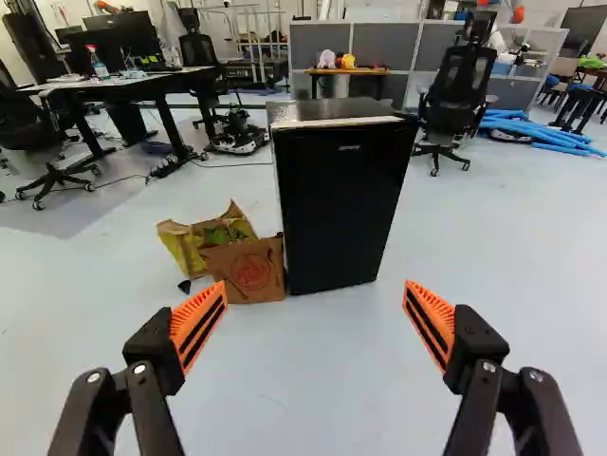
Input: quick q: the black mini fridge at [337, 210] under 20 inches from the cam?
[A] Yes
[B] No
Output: [B]
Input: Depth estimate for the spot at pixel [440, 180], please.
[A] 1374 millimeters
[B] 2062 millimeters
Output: [B]
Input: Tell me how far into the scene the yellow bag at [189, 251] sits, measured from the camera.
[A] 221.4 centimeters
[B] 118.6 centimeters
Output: [B]
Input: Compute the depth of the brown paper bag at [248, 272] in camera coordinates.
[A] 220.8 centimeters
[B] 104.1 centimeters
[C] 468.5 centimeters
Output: [B]
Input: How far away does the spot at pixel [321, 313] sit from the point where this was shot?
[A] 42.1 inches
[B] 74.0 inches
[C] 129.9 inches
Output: [A]
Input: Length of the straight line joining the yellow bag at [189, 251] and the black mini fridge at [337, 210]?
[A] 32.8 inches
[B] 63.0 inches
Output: [A]
